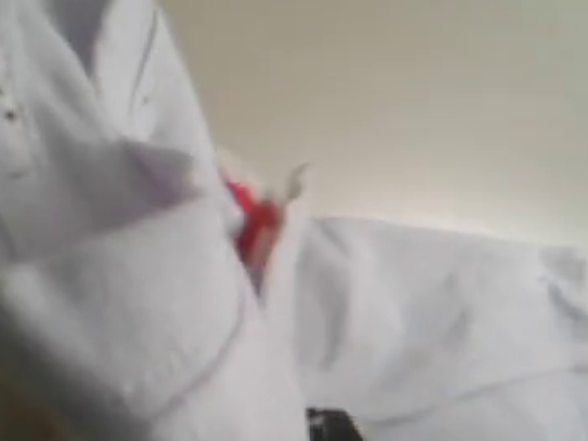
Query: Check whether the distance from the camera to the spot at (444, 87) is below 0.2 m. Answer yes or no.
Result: No
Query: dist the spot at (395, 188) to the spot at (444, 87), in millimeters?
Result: 120 mm
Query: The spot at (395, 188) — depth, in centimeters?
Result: 48.7 cm
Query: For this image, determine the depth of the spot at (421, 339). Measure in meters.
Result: 0.423 m
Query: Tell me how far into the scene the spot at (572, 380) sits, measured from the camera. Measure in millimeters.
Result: 564 mm
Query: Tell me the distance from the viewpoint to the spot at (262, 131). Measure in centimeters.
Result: 40.4 cm
